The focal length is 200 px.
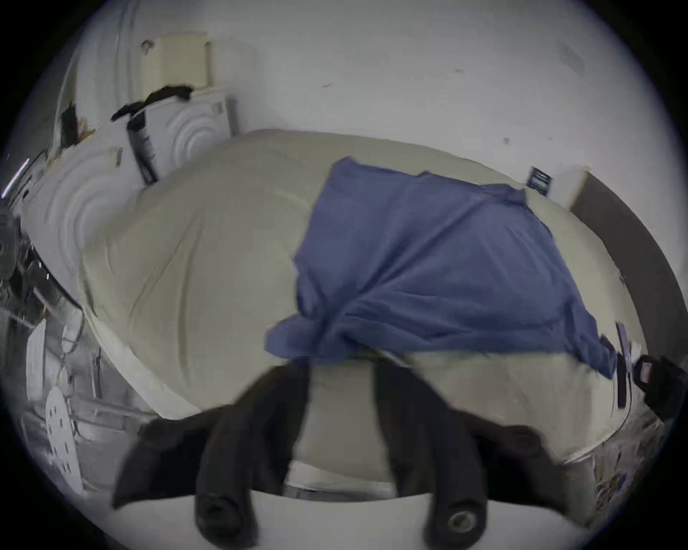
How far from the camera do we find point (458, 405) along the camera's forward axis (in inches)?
5.80

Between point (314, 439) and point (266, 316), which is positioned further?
point (266, 316)

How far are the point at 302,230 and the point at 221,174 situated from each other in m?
0.381

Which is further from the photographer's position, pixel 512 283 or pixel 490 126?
pixel 490 126

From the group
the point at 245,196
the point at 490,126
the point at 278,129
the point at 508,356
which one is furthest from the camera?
the point at 278,129

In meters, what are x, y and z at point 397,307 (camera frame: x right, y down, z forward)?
(0.056, 0.033, 0.207)

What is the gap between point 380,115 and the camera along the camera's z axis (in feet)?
2.661

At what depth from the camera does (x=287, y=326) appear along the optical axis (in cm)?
17.7

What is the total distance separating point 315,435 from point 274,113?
1.391 meters

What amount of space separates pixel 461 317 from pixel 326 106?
1.159 meters

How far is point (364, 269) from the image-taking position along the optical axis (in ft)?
0.801

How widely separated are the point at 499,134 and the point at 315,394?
4.198 ft

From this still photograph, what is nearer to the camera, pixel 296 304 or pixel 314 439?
pixel 314 439

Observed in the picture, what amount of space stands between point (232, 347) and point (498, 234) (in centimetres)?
47.1

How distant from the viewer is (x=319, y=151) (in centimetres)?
57.8

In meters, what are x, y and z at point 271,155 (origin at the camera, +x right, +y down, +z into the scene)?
(-0.228, -0.376, 0.539)

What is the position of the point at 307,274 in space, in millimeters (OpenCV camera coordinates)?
(-44, -2, 241)

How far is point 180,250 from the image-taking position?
0.868ft

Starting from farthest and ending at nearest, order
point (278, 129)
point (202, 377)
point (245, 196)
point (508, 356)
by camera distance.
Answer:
point (278, 129)
point (245, 196)
point (508, 356)
point (202, 377)

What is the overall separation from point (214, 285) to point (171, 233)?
0.667 ft

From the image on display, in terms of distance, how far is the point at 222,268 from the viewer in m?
0.245

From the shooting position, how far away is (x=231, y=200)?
0.359 m

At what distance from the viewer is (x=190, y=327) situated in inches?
7.30
